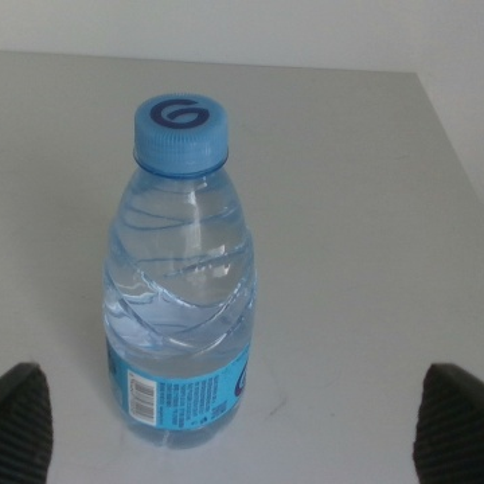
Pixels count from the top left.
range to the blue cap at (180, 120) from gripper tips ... 4.3 inches
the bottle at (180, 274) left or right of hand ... Left
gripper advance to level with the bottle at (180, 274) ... 4.0 inches
